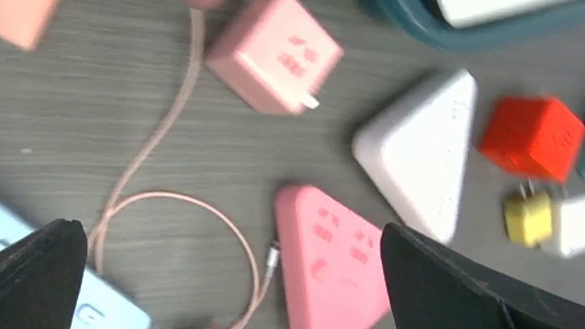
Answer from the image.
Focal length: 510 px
- teleop here, will the red cube at (x=534, y=137) fit between the pads at 5cm open? Reply YES or NO.
- NO
- Using depth, how far is the red cube at (x=534, y=137) from the plug at (x=11, y=1)?
- approximately 43.3cm
- What depth would a depth sensor at the camera report for the plug at (x=11, y=1)?
- approximately 29.1cm
- I'd like the distance from the camera to the red cube at (x=534, y=137).
- approximately 45.6cm
